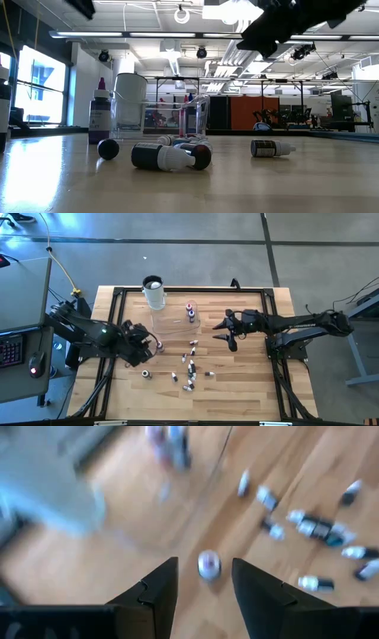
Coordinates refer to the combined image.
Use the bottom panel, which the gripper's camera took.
**How about the bottle cap at (x=209, y=565), does it exceed 2 centimeters across? Return a boolean.**
true

